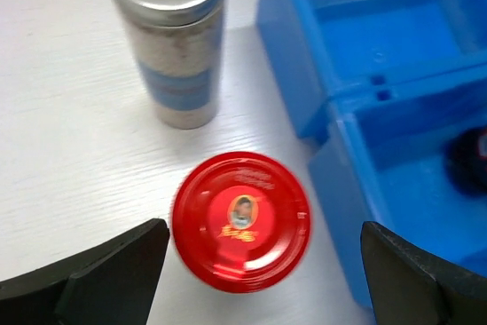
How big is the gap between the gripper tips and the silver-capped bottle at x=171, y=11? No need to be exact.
Estimated at 11 cm.
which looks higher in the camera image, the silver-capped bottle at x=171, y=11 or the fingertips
In the camera image, the silver-capped bottle at x=171, y=11 appears higher than the fingertips.
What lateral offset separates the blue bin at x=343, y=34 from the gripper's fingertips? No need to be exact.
Looks like 7 cm right.
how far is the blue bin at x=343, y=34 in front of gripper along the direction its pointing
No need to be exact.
About 26 cm, forward only.
